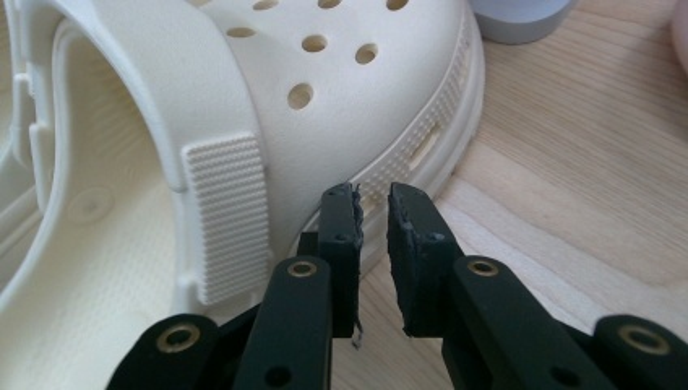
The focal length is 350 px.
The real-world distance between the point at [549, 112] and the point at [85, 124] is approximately 0.190 m.
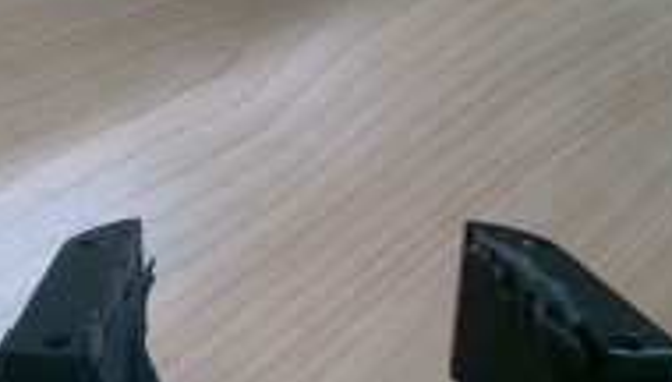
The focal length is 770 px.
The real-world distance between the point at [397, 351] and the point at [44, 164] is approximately 0.098 m.
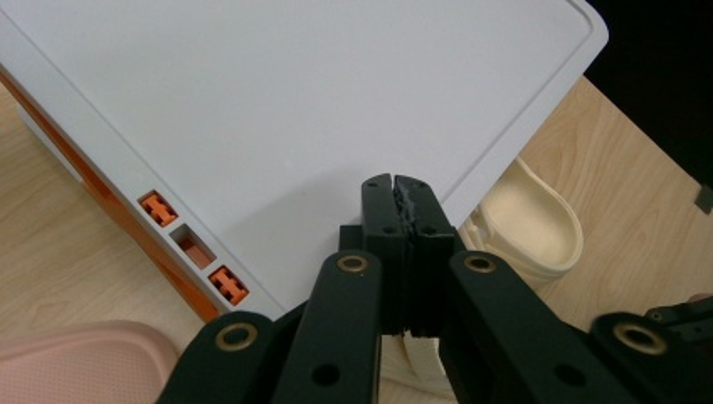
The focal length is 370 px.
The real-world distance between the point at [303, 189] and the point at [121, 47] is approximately 0.069 m.
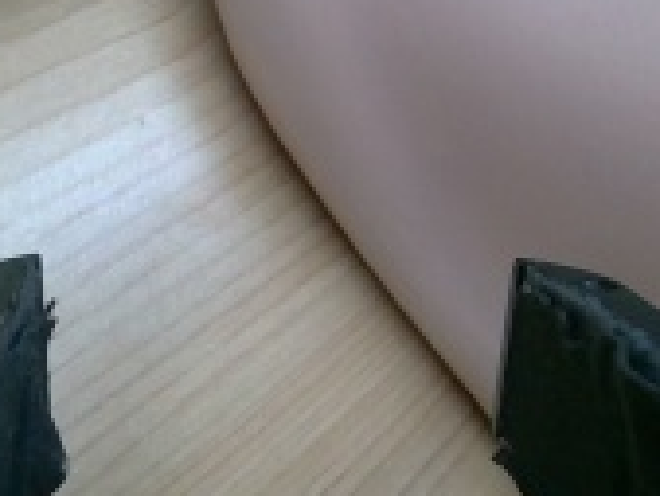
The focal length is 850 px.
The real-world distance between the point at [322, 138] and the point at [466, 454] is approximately 0.070 m.
